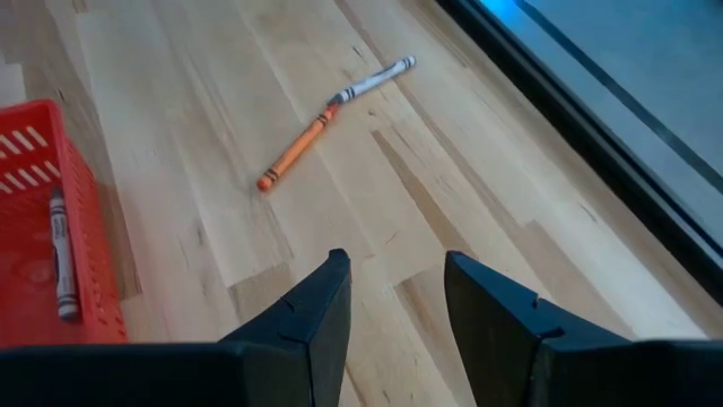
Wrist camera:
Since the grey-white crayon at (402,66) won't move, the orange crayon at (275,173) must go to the right in the image to meet it.
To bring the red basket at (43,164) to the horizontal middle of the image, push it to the right.
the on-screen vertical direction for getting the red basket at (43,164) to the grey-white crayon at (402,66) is up
